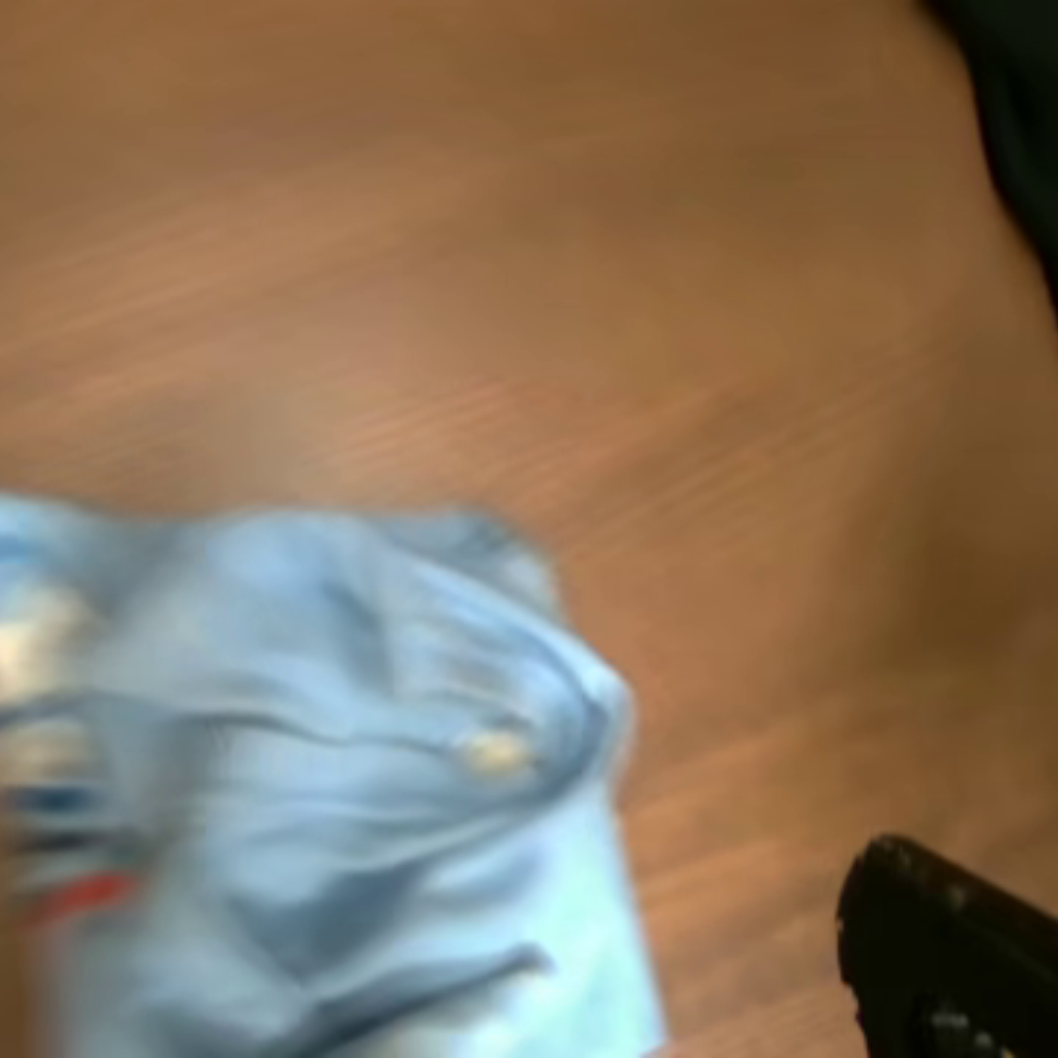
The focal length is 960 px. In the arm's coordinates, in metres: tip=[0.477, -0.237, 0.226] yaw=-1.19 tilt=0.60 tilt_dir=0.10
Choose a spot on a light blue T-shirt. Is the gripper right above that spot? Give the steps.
Light blue T-shirt: at (298, 715)
Going straight down, the gripper lands at: (276, 722)
Error right in the picture: about 0.006 m
Error up in the picture: about 0.002 m
Picture right, in the arm's axes = (cos(yaw), sin(yaw)) = (cos(-1.19), sin(-1.19)) = (0.372, -0.928)
Picture up, in the arm's axes = (-sin(yaw), cos(yaw)) = (0.928, 0.372)
Move = error right * picture right + error up * picture up = 0.006 * (0.372, -0.928) + 0.002 * (0.928, 0.372) = (0.004, -0.005) m
Goal = tip + move = (0.477, -0.237) + (0.004, -0.005) = (0.481, -0.242) m
Distance to move = sqrt(0.004^2 + (-0.005)^2) = 0.006 m
Lined up (within 0.02 m)? 0.006 < 0.02, so yes
